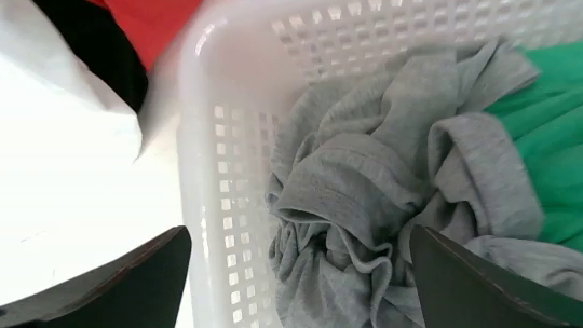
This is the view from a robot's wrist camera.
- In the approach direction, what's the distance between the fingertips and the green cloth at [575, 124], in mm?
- 62 millimeters
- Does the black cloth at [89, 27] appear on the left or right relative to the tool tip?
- left
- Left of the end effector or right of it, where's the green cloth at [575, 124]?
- right
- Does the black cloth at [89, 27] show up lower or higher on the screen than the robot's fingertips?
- higher
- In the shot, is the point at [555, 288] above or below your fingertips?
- below
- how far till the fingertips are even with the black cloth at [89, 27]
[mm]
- 174 millimeters
